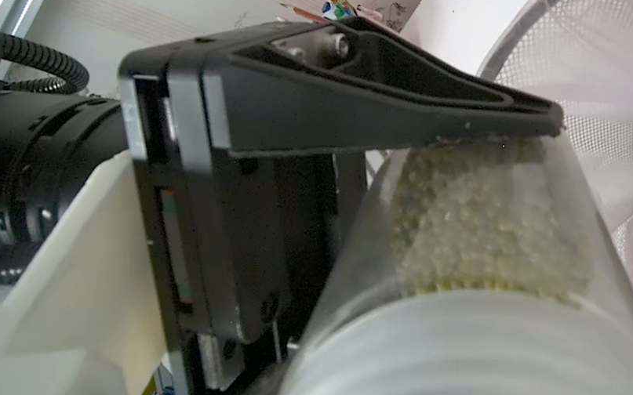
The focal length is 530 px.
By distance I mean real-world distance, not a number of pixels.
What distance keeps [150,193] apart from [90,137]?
0.176ft

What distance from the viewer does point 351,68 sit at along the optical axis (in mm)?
144

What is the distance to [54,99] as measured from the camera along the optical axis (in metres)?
0.211

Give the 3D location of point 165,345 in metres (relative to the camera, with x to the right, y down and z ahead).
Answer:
(-0.034, 0.033, 0.157)

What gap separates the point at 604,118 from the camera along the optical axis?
31.0cm

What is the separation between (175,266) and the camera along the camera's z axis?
5.96 inches

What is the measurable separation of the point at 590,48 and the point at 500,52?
0.053 meters

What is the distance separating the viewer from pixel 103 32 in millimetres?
654

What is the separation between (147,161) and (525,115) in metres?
0.092

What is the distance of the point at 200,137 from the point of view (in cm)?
13.5

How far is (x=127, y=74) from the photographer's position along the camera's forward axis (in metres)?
0.140

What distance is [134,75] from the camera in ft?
0.458

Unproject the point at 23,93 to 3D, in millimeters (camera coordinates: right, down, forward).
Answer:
(-92, -35, 208)

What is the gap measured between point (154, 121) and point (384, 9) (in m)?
0.666

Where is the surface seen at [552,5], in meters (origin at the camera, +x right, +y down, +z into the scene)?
(0.122, -0.093, 0.248)

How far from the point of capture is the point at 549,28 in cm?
25.7

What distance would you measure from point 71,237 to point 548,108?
0.108 meters
